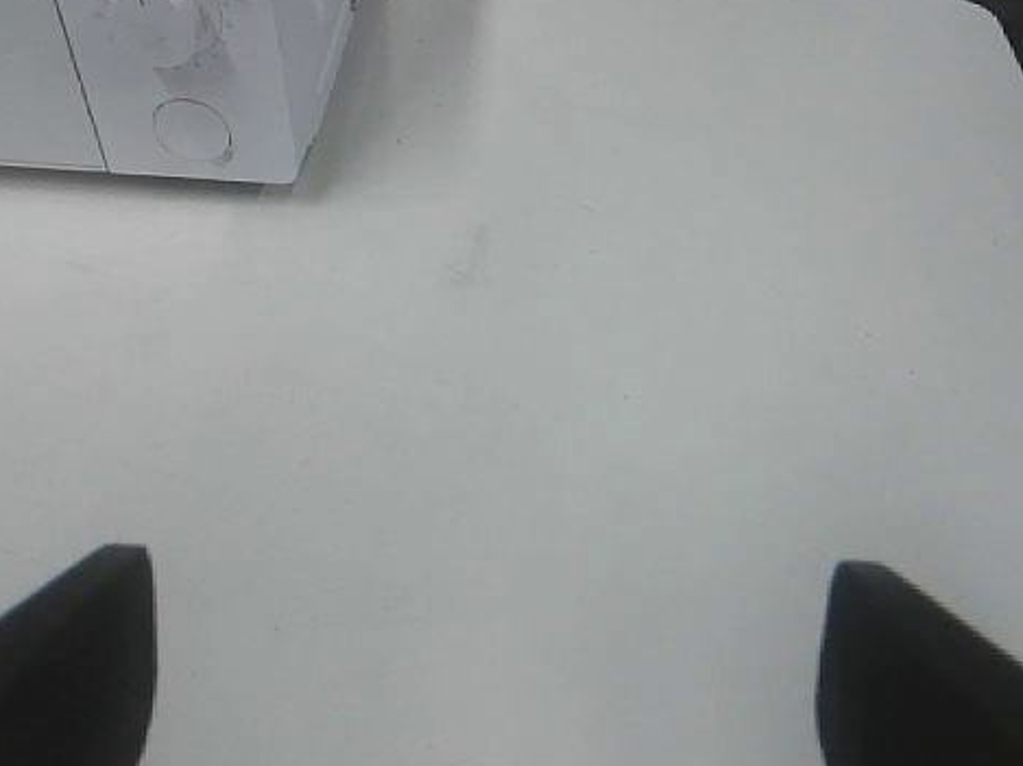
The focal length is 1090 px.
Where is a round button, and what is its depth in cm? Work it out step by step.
Pixel: (193, 134)
Edge pixels: (155, 129), (230, 129)
Apparent span = 230 - 155 = 75 px
True span ≈ 3.5 cm
Distance from the camera = focal length × true span / apparent span = 1090 × 3.5 / 75 = 50.9 cm
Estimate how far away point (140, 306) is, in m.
0.491
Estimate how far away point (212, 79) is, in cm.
48.6
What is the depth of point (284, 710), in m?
0.362
